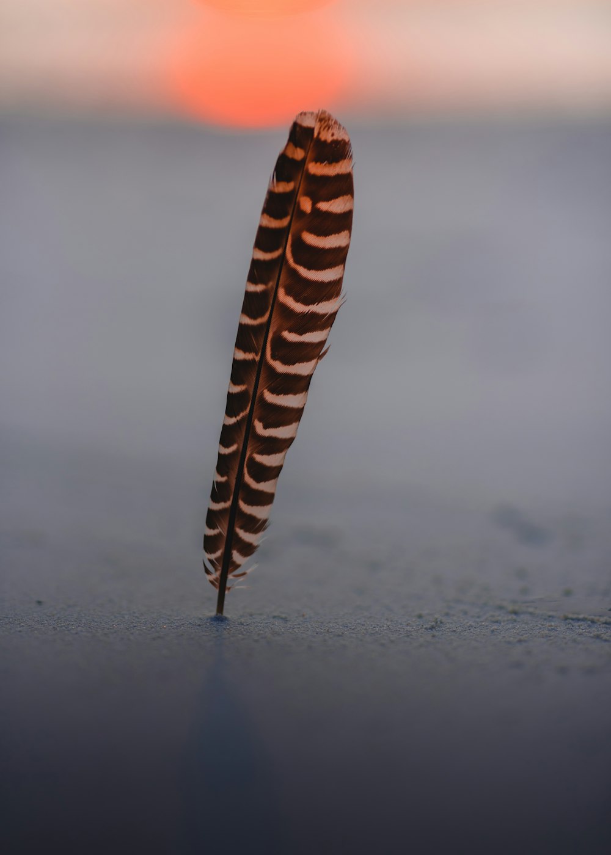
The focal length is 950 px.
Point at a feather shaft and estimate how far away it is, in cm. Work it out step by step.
Position in the image: (279, 336)
Opposite edges: (217, 613), (327, 113)
Span in the image = √((327 - 217)² + (613 - 113)²) = 512 px
Physical span ≈ 14.5 cm
Depth = focal length × physical span / span in the image = 950 × 14.5 / 512 = 26.9 cm
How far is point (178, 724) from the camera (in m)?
0.244
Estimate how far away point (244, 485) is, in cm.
28.3
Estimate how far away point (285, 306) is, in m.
0.268
